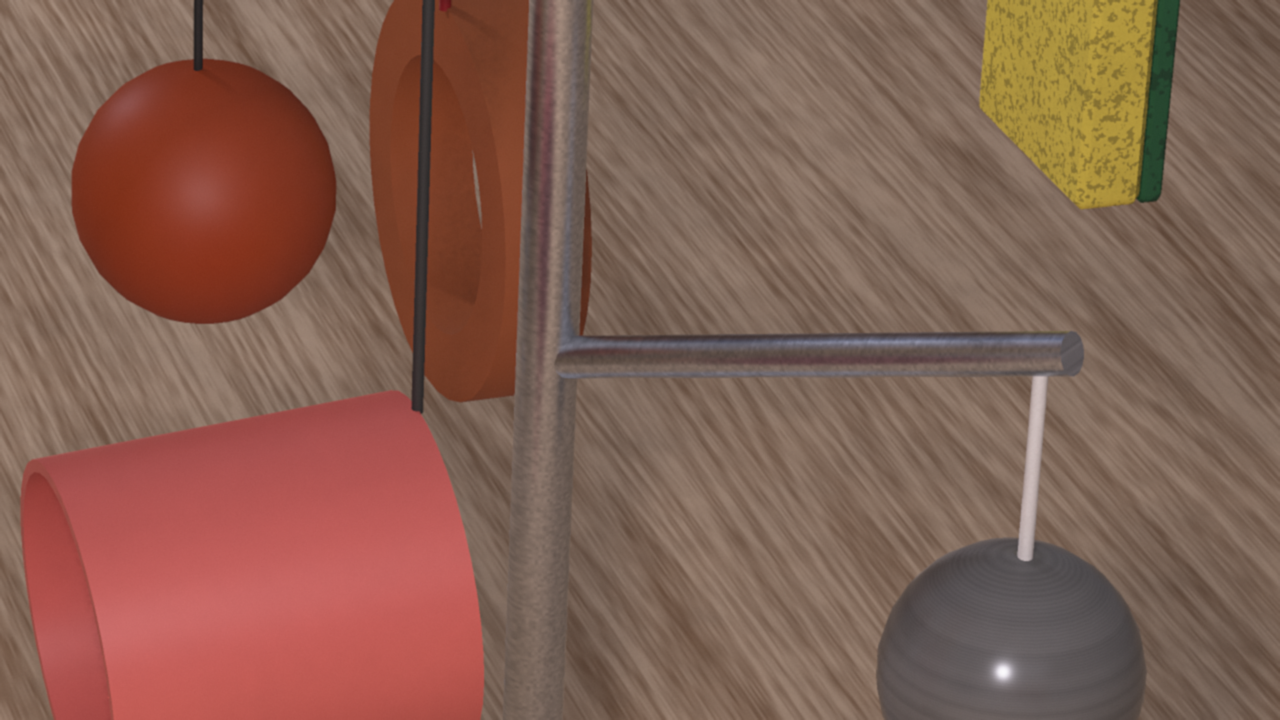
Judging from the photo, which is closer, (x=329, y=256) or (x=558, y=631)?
(x=558, y=631)

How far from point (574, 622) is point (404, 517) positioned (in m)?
0.448

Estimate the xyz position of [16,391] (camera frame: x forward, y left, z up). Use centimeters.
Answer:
(179.2, 21.1, -1.1)

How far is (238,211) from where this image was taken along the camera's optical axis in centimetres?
130.2

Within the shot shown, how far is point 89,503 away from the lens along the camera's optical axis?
1209mm

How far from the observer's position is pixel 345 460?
122.4cm

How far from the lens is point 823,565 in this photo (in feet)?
5.590

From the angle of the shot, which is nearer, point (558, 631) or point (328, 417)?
point (328, 417)

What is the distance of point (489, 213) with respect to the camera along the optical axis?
1.388m

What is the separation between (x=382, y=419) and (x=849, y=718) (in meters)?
0.409

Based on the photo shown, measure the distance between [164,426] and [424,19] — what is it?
1.951 ft

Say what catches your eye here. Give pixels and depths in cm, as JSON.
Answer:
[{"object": "ball", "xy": [203, 191], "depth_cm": 130.0}]

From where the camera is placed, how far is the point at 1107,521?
5.710 feet

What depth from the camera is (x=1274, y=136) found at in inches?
80.18

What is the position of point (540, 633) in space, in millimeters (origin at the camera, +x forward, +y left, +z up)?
(1383, 26, -71)

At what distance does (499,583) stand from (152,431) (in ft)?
0.503

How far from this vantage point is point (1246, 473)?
177.6 cm

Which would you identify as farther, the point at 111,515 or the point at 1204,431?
the point at 1204,431
